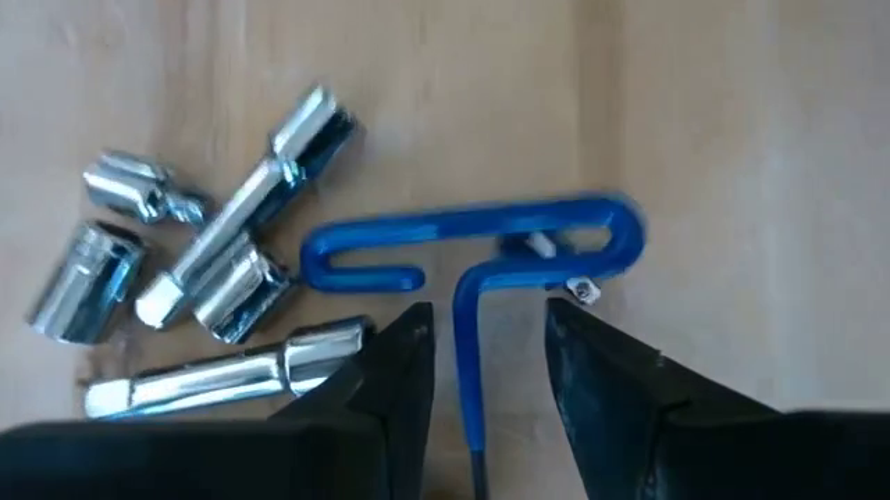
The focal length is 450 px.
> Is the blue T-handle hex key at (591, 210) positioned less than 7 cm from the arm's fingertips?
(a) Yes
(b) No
a
